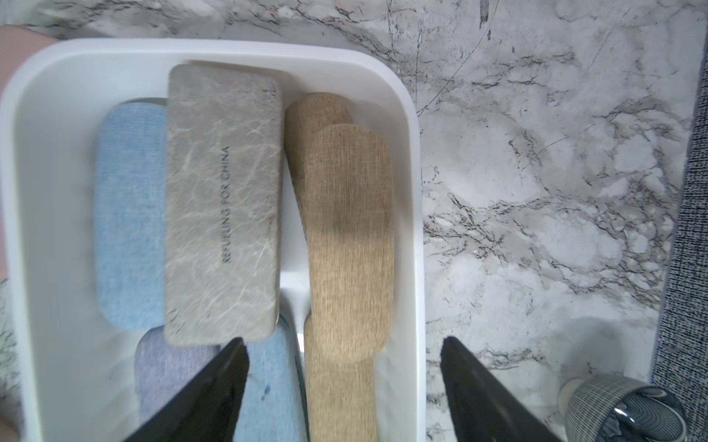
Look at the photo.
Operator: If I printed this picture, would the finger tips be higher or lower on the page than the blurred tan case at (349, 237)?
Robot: lower
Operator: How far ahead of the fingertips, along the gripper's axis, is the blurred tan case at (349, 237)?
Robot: 7.6 cm
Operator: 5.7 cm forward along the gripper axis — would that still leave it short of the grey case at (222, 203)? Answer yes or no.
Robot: yes
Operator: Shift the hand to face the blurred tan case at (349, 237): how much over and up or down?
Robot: 0.0 cm right; 0.5 cm up
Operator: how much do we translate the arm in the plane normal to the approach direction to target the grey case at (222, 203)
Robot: 7.7 cm left; 2.7 cm up
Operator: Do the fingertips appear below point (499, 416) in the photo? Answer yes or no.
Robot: no
